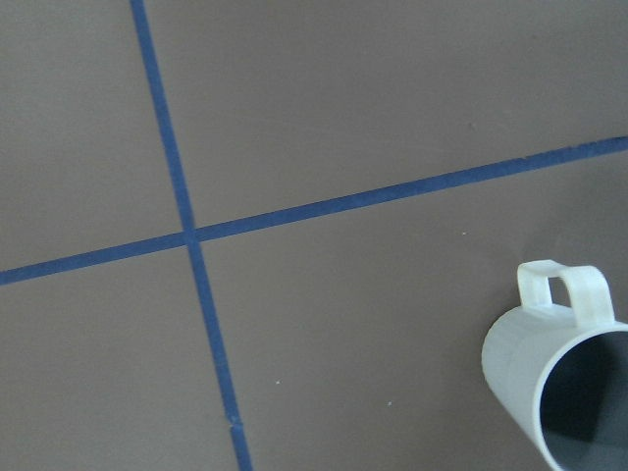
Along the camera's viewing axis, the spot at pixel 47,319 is 33.4 centimeters out.
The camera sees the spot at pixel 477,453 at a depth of 31.0 centimeters.
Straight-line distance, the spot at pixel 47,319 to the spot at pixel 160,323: 8.6 centimeters.
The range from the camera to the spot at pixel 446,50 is 30.7 centimeters.
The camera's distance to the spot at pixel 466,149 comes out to 30.7 centimeters.
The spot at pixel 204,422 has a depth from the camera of 32.5 centimeters.
